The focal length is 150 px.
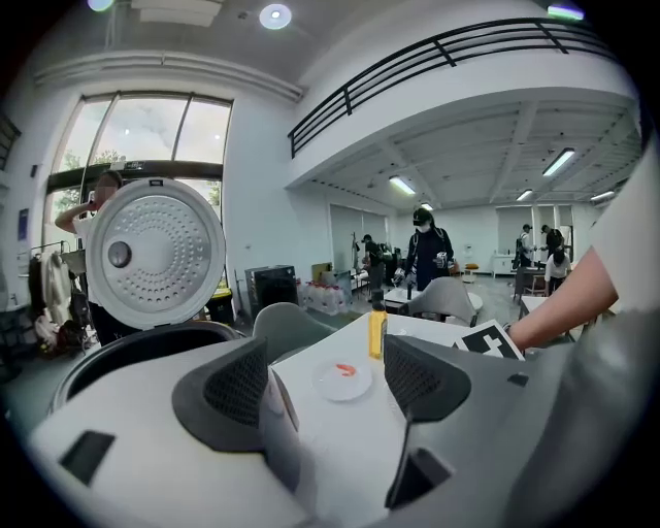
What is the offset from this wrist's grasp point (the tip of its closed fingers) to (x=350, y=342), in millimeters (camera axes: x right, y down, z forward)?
(80, 286, 527)

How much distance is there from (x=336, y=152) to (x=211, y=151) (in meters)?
3.31

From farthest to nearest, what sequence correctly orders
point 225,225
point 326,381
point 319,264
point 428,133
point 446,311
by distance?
point 319,264, point 225,225, point 428,133, point 446,311, point 326,381

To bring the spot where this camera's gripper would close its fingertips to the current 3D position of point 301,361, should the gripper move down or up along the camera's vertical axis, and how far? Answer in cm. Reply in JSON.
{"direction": "down", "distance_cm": 31.3}

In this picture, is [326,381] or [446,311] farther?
[446,311]

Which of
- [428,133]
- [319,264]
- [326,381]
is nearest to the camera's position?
[326,381]

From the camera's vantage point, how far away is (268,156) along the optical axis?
3.78m

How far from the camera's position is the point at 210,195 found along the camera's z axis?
3210 millimetres

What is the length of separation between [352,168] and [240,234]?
138.22 inches

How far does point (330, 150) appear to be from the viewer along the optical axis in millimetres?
2876

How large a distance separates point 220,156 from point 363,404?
17.263 feet

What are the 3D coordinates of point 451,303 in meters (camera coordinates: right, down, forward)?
(1.178, 0.379, 1.283)

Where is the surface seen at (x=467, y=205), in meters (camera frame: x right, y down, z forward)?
(7.033, -3.027, 6.221)

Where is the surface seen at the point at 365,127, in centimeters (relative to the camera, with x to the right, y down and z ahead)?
(63.7, -246.2, 224.1)

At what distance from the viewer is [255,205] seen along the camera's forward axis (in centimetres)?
371.0

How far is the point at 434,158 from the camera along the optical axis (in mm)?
3210

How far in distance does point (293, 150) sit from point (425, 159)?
3.81 metres

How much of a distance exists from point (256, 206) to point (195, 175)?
5.824 feet

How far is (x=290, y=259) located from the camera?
14.613ft

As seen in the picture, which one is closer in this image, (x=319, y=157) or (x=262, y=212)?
(x=319, y=157)

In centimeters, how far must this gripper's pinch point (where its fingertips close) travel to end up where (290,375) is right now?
49.6

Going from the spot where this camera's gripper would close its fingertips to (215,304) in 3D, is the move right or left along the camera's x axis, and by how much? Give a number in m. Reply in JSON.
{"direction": "left", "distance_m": 2.422}

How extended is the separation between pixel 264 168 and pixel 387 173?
362.5 cm

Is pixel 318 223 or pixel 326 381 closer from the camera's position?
pixel 326 381

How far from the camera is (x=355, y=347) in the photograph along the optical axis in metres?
0.60

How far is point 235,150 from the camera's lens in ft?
10.47

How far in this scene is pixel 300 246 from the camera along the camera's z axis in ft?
15.36
